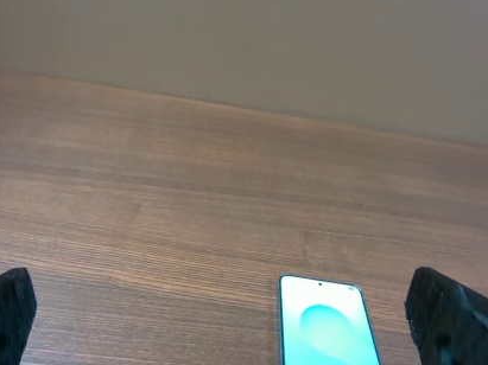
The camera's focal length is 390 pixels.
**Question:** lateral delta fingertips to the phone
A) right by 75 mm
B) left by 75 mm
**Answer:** A

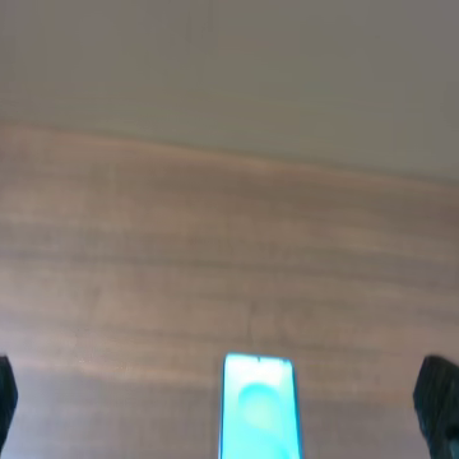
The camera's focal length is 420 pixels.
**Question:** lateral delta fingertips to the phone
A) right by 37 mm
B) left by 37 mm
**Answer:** A

